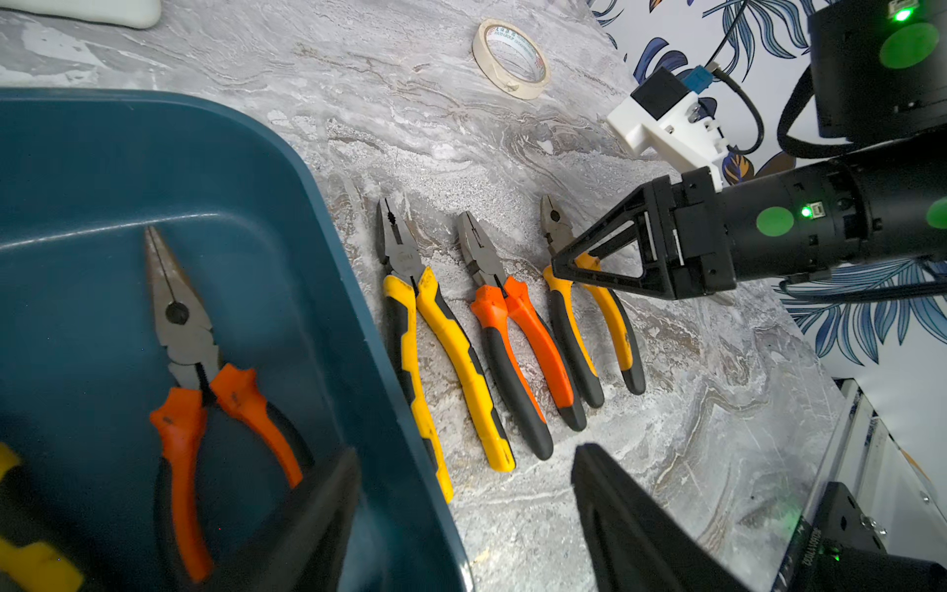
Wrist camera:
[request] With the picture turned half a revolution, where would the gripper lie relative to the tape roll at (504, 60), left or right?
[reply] right
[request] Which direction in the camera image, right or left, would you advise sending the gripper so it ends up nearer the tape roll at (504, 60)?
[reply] right
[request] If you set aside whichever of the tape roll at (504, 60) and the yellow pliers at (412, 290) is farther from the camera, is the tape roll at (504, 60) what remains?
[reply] no
